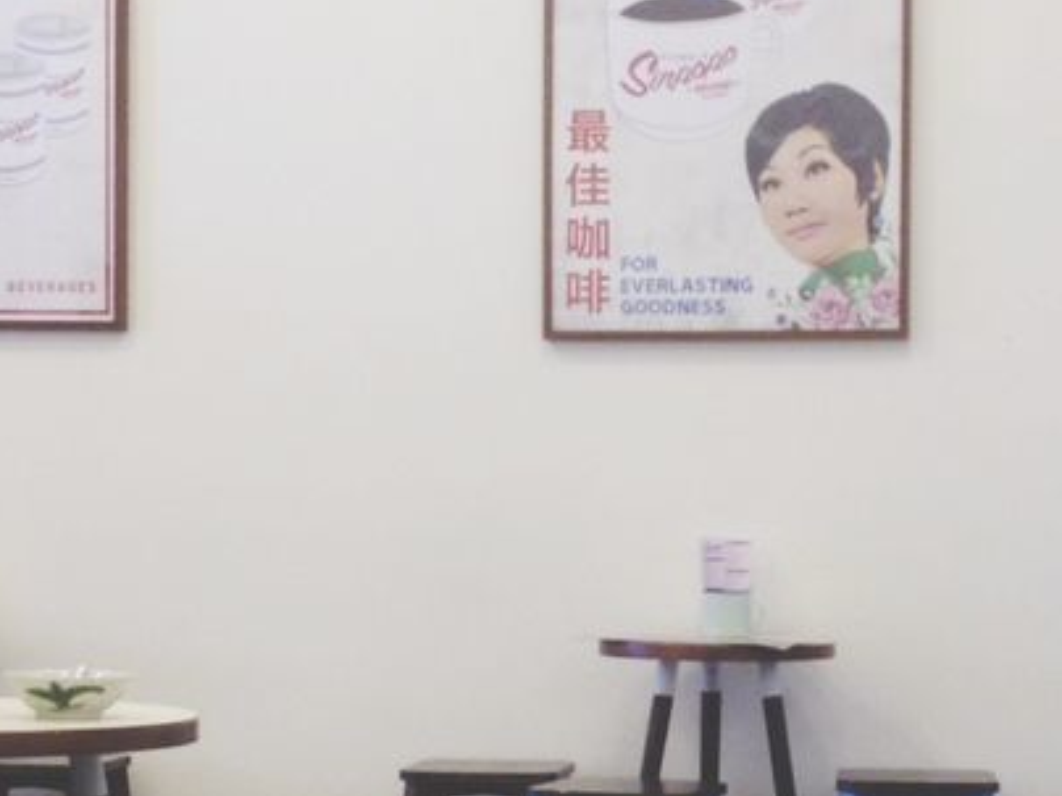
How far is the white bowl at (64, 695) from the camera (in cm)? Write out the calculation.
Endpoints: (20, 700), (119, 695)
Actual size ≈ 13.1 cm
Size in pixels = √((119 - 20)² + (700 - 695)²) = 99 px
Focal length ≈ 2670 px
Depth = focal length × actual size / size in pixels = 2670 × 13.1 / 99 = 353.3 cm
